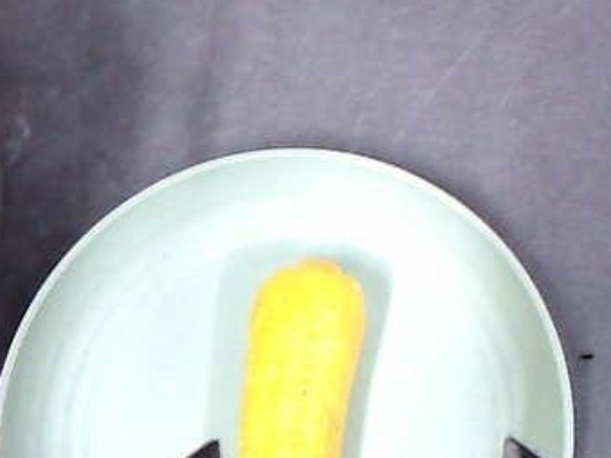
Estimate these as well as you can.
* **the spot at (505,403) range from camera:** 283 millimeters
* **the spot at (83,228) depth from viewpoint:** 337 millimeters
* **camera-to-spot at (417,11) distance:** 353 millimeters
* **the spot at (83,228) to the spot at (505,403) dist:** 180 millimeters
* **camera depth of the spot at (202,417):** 299 millimeters
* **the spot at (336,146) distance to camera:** 336 millimeters
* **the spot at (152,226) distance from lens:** 311 millimeters
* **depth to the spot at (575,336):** 296 millimeters
